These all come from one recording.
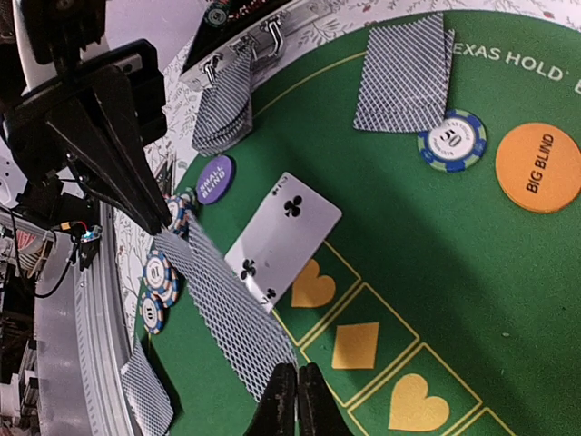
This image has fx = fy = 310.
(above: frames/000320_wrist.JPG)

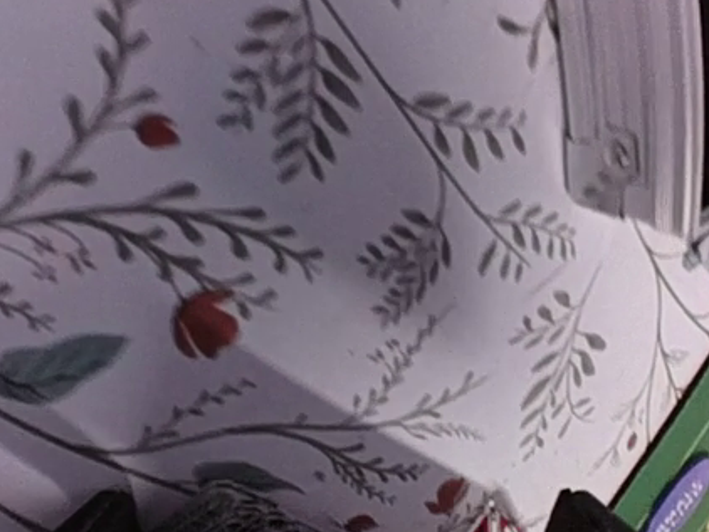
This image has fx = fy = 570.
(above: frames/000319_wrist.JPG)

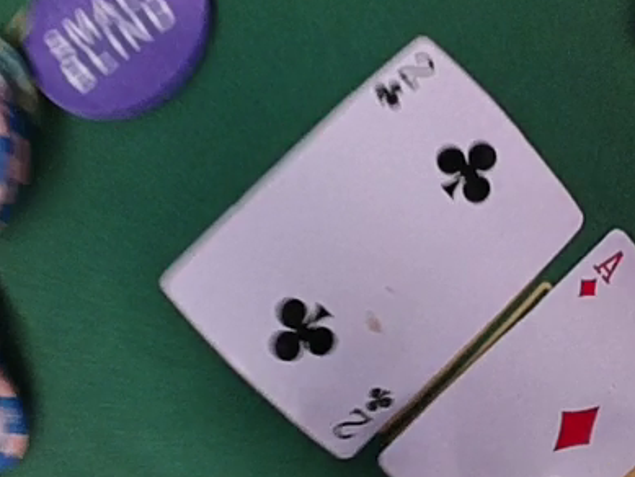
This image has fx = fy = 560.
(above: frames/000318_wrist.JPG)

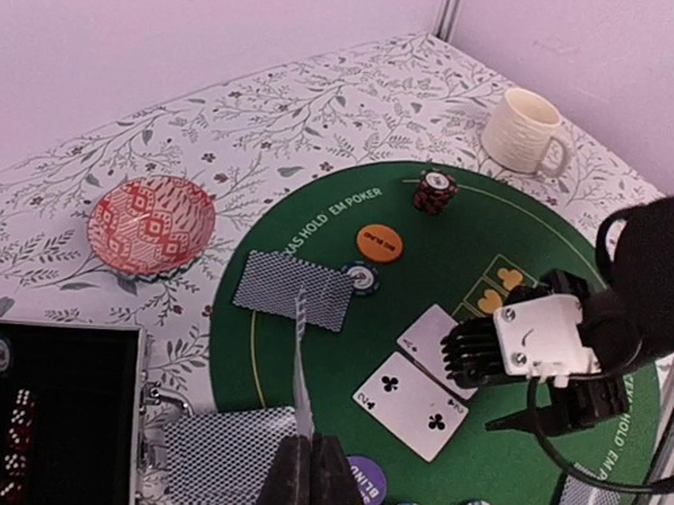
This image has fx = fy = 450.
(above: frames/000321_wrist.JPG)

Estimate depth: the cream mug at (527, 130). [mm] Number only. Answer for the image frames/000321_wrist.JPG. 540
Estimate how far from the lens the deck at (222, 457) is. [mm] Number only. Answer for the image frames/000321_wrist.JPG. 287
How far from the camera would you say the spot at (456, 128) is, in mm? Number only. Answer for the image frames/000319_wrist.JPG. 102
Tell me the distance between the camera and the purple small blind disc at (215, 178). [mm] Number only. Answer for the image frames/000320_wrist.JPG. 263
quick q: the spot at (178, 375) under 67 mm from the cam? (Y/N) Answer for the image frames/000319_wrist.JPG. N
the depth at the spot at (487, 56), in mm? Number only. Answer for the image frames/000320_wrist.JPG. 152
